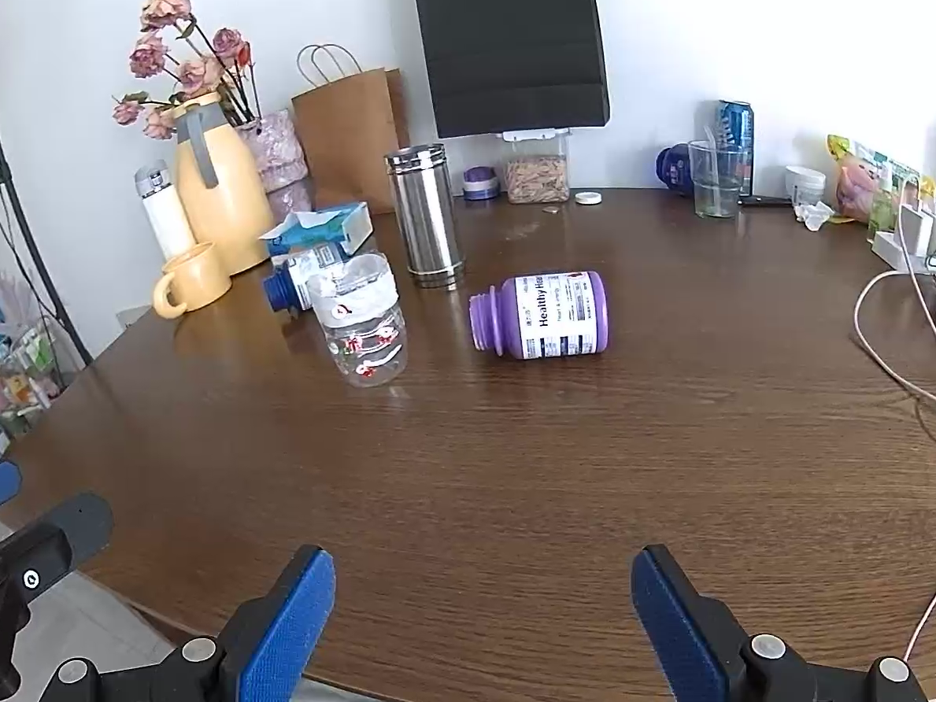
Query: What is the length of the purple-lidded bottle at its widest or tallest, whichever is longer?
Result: 10.1 centimetres.
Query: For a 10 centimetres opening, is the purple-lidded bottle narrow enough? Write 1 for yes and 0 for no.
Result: 1
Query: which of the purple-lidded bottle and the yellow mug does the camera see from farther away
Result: The yellow mug.
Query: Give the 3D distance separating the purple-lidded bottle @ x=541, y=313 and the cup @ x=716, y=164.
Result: 45.3 centimetres.
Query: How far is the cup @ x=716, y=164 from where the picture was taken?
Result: 55.4 centimetres.
